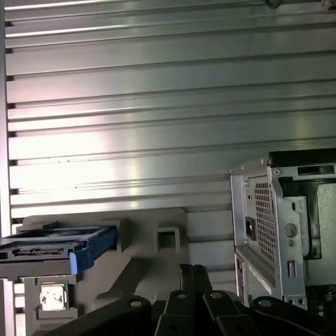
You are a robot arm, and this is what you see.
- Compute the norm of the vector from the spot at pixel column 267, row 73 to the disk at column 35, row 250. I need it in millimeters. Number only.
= 346
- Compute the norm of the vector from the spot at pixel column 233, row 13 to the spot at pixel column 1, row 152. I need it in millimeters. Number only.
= 375
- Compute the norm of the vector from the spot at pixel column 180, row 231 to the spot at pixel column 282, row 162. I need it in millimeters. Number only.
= 195
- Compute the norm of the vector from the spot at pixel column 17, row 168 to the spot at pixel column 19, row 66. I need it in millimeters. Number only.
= 144
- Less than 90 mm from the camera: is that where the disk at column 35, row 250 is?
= no
